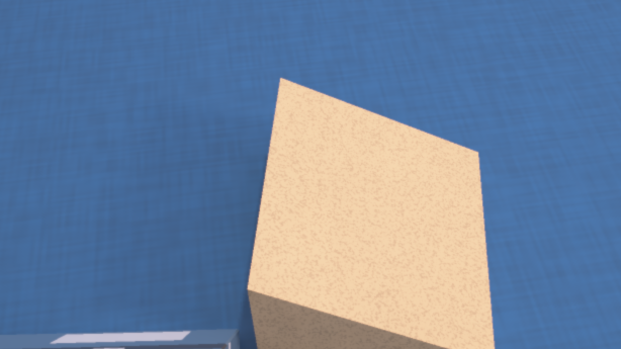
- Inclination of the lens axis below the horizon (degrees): 43
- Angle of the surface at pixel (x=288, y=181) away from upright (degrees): 65
